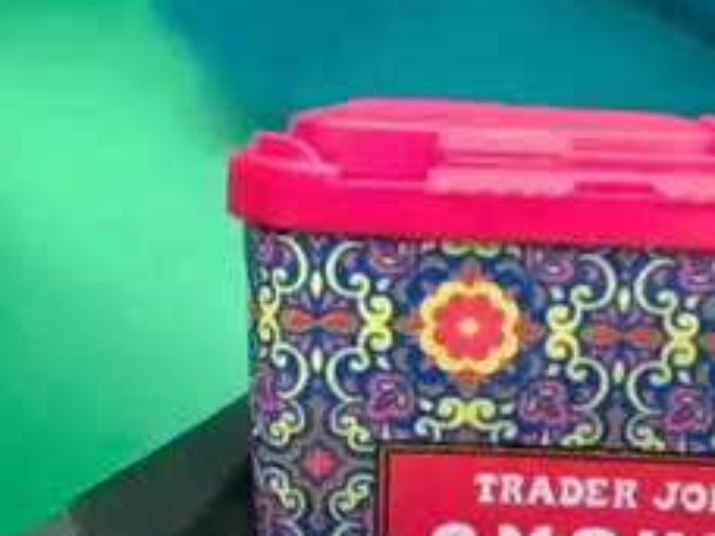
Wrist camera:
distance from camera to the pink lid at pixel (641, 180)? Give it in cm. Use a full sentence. Looking through the camera, the pink lid at pixel (641, 180) is about 7.2 centimetres away.
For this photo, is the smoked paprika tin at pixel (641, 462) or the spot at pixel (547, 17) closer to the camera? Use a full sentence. Between the smoked paprika tin at pixel (641, 462) and the spot at pixel (547, 17), the one that comes first in depth is the smoked paprika tin at pixel (641, 462).
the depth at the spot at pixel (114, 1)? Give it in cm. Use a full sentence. The distance between the lens and the spot at pixel (114, 1) is 38.9 centimetres.
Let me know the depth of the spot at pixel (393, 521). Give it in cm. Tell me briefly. The spot at pixel (393, 521) sits 7.9 centimetres from the camera.
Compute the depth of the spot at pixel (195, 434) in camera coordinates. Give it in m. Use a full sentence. The camera is separated from the spot at pixel (195, 434) by 0.093 metres.
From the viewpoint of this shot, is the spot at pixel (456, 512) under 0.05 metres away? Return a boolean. False
